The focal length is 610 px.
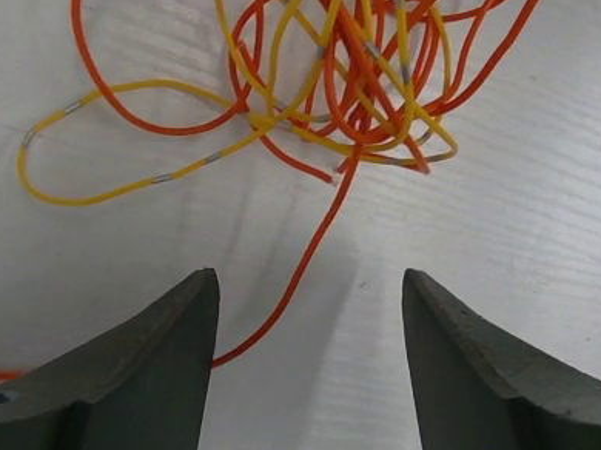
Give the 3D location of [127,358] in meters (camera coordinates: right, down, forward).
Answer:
(-0.027, 0.020, 0.091)

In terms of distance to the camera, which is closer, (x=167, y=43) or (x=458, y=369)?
(x=458, y=369)

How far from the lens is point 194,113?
152 millimetres

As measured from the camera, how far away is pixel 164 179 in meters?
0.153

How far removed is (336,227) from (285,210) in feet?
0.050

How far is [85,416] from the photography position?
0.070 meters

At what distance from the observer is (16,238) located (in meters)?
0.148

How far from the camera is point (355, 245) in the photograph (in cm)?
16.8

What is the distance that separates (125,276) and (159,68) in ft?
0.175

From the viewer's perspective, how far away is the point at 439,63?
165mm

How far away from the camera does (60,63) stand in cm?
14.4

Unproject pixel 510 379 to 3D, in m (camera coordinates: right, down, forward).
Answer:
(0.028, 0.021, 0.081)

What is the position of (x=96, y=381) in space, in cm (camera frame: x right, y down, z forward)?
(-2.8, 2.1, 8.2)

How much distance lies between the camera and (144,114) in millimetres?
149

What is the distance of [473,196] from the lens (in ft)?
0.570

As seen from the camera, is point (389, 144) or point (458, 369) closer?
point (458, 369)

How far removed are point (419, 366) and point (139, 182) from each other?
3.20 inches

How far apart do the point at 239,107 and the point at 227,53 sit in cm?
1.4

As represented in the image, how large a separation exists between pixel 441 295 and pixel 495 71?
0.077 m

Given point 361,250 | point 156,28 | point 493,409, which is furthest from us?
point 361,250

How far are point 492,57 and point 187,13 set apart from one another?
0.268 feet

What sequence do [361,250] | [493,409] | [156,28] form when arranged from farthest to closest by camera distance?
1. [361,250]
2. [156,28]
3. [493,409]
